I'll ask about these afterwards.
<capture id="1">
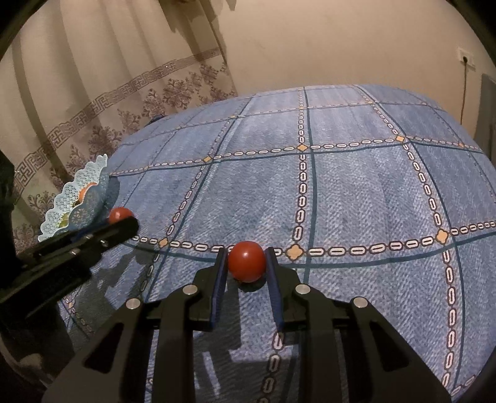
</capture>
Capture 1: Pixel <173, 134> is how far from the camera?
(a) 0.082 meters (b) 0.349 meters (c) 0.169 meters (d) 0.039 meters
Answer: (b) 0.349 meters
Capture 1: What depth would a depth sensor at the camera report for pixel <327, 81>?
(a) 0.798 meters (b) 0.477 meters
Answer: (a) 0.798 meters
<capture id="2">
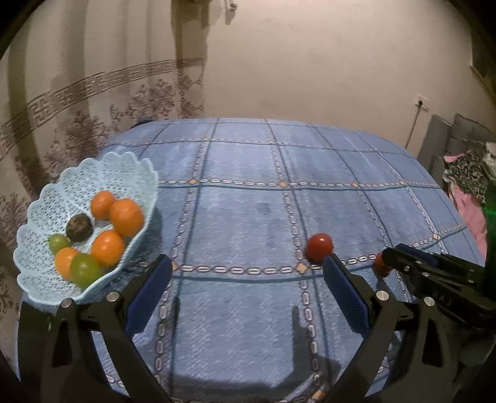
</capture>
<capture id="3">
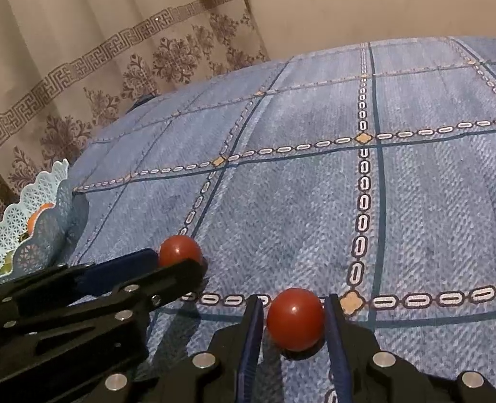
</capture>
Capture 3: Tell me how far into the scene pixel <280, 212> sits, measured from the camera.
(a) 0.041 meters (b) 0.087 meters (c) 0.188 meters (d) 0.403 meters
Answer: (c) 0.188 meters
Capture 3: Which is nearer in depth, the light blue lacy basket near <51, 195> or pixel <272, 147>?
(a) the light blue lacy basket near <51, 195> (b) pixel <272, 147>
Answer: (b) pixel <272, 147>
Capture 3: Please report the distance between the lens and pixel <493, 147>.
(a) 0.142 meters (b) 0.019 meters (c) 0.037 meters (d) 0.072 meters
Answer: (a) 0.142 meters
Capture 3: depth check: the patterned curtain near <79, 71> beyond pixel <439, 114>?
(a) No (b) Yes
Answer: (b) Yes
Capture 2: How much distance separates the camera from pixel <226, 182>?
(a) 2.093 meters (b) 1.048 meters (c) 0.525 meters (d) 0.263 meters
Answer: (d) 0.263 meters
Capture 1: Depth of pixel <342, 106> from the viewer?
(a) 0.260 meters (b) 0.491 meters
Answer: (a) 0.260 meters
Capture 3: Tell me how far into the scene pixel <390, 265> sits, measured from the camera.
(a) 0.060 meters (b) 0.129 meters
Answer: (b) 0.129 meters
